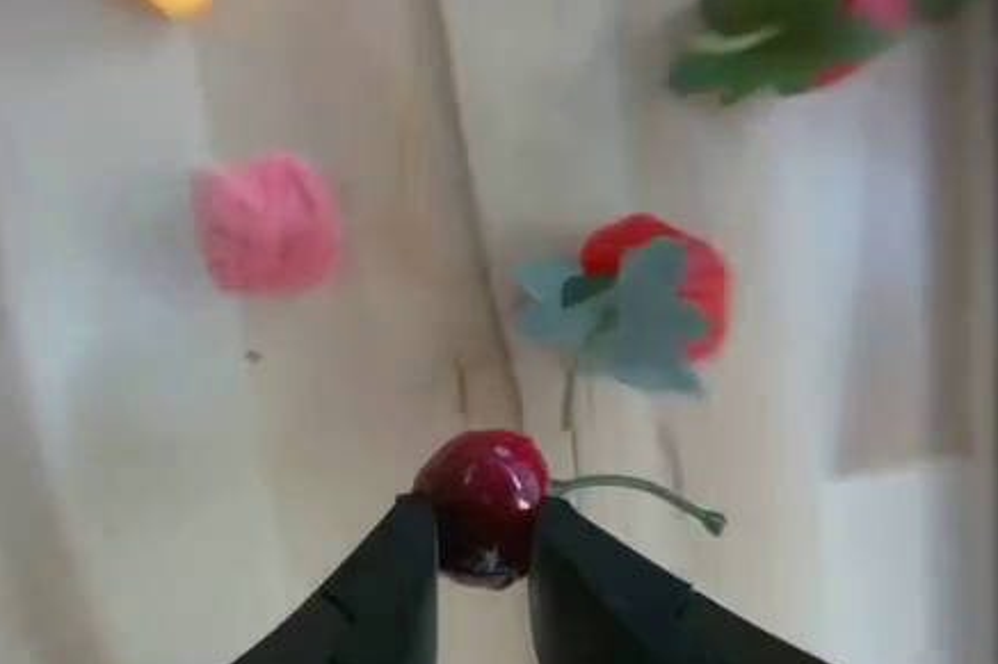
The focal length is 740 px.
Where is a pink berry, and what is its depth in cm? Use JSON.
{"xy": [263, 222], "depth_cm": 14.7}
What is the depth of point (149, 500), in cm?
15.5
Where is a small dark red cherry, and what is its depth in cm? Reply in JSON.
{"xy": [480, 505], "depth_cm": 10.3}
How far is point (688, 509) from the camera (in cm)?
17.8
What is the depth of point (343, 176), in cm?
15.4
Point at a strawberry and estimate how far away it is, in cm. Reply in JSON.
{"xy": [649, 284], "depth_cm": 14.5}
